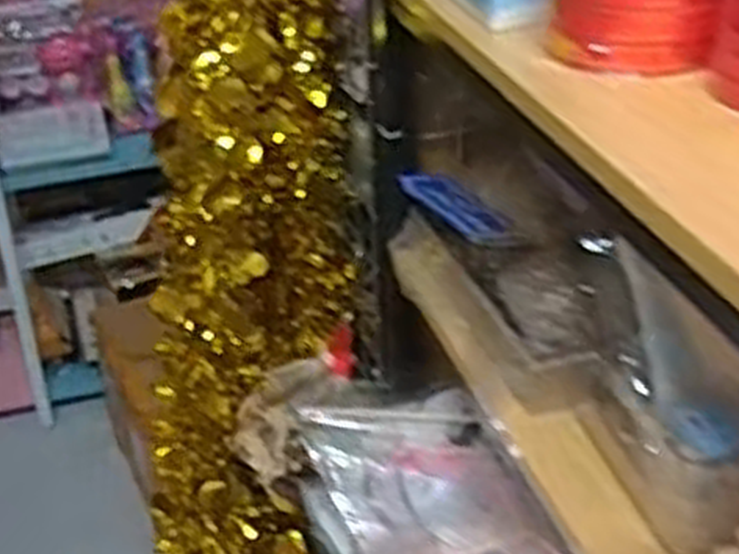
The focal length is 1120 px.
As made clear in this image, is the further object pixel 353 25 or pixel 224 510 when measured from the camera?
pixel 224 510

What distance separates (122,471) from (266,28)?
168.2 centimetres

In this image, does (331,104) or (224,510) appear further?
(224,510)

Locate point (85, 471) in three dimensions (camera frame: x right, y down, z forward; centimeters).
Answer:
(-64.5, 44.3, 249.6)

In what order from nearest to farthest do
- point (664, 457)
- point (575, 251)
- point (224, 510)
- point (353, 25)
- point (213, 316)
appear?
point (664, 457) → point (575, 251) → point (353, 25) → point (213, 316) → point (224, 510)

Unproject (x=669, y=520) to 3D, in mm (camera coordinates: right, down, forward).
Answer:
(171, 141, 669)

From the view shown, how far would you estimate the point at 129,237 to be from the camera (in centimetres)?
238.4

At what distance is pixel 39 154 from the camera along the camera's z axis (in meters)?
2.263

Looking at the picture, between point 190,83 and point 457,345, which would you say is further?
point 190,83

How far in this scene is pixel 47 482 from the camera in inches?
98.11

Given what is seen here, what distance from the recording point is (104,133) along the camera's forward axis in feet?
7.641

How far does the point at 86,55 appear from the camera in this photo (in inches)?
90.11

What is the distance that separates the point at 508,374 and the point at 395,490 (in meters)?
0.161

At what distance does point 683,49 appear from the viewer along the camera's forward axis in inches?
24.92

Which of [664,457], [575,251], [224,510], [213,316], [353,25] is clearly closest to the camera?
[664,457]

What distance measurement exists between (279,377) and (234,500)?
0.167 m

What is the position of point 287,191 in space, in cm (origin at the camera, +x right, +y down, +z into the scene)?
(-8.2, -8.4, 110.7)

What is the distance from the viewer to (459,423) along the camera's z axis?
944mm

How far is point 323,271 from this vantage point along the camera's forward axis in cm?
117.7

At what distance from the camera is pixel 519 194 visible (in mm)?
875

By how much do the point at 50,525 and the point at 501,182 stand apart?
1.932 metres

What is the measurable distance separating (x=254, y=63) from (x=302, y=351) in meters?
0.341

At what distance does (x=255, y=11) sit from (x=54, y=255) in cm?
154.1
